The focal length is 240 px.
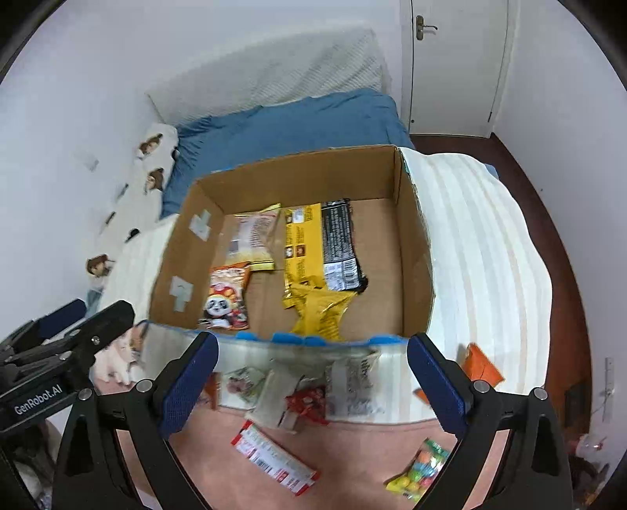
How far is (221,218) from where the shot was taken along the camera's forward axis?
0.443 meters

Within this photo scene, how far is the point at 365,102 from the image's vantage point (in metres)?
1.092

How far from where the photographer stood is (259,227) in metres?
0.369

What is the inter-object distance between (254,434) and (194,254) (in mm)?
301

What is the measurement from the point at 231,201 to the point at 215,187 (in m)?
0.043

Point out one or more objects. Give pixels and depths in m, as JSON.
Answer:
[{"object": "orange packet", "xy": [480, 363], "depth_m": 0.214}]

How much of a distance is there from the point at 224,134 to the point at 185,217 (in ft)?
3.717

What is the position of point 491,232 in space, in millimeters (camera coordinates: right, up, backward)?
(273, 50, -287)

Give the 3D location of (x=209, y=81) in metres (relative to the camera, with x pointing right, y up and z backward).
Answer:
(-0.634, 1.162, -1.101)

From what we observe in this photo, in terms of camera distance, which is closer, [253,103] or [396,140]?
[396,140]

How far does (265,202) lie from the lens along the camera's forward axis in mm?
412

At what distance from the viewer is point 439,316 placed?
274 mm

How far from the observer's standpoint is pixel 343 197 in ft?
1.258

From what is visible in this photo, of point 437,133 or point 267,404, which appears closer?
point 267,404

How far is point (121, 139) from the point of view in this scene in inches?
37.05

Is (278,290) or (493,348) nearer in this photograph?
(493,348)

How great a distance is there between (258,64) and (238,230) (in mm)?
1349

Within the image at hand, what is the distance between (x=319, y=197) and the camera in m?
0.389
